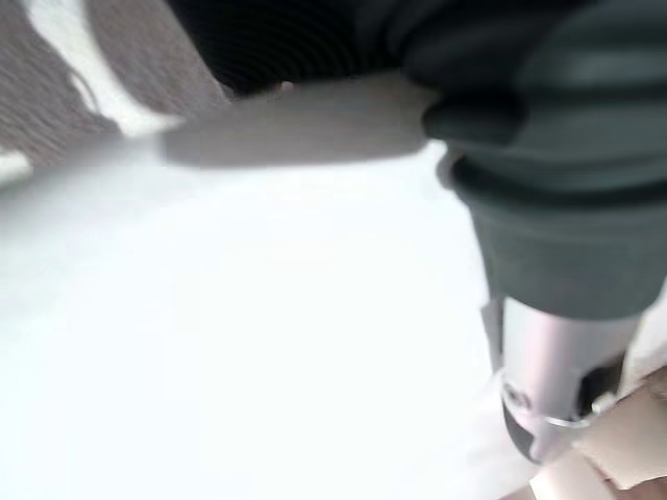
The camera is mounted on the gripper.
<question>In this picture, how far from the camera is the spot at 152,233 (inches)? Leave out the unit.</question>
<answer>4.2</answer>
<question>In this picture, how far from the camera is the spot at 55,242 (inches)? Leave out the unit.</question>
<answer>3.9</answer>
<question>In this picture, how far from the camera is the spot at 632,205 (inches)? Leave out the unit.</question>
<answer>2.8</answer>
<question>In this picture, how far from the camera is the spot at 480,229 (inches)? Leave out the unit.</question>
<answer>5.1</answer>
